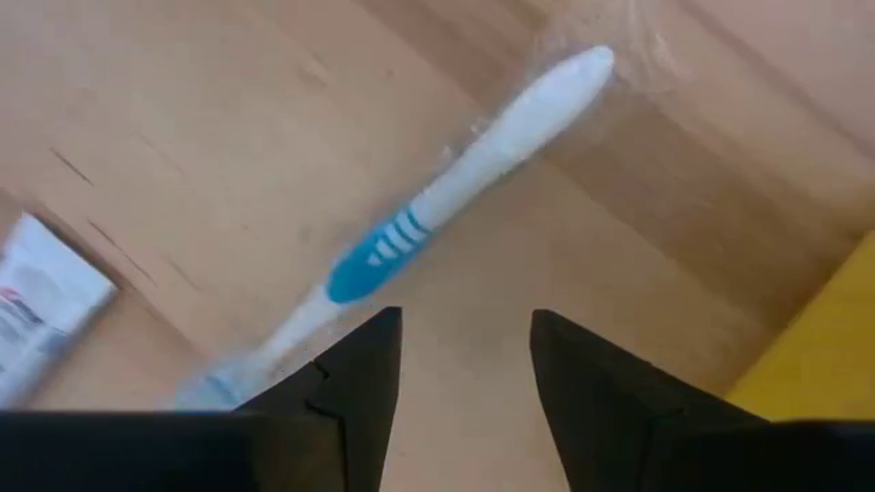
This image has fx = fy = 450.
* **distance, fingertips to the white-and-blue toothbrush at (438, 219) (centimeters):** 2.8
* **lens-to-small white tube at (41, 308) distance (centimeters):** 13.5
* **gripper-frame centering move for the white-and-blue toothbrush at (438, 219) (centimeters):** 0.9 left; 2.2 up
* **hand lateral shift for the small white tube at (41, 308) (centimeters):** 13.1 left
